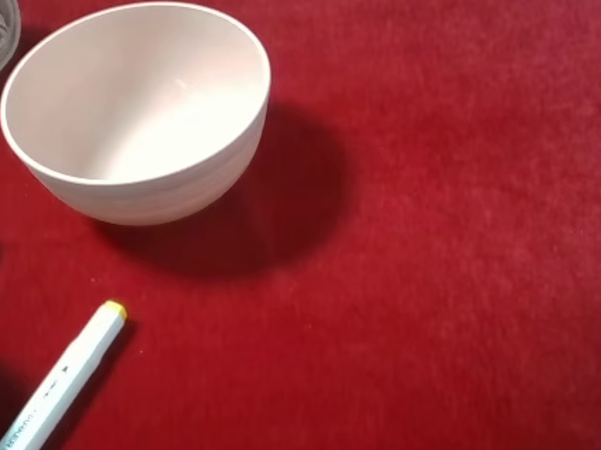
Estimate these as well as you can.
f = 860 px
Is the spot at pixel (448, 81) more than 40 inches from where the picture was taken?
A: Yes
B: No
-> B
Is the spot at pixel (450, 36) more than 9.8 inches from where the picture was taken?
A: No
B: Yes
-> B
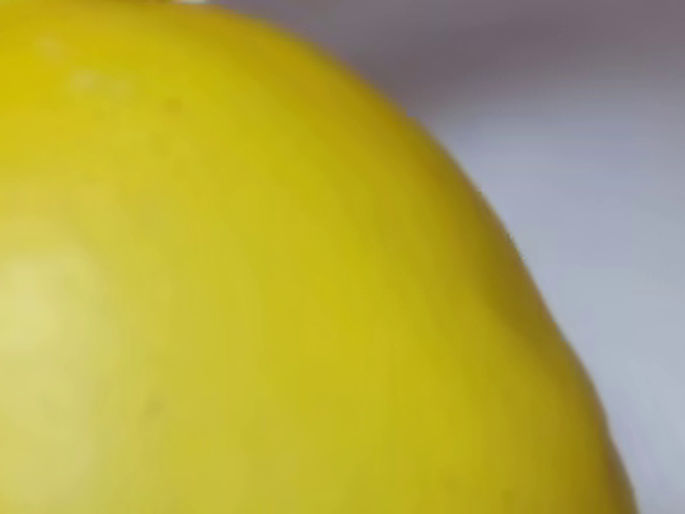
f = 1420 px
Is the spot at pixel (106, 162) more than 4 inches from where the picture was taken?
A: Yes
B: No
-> B
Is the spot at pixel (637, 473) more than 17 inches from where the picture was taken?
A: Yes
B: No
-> B
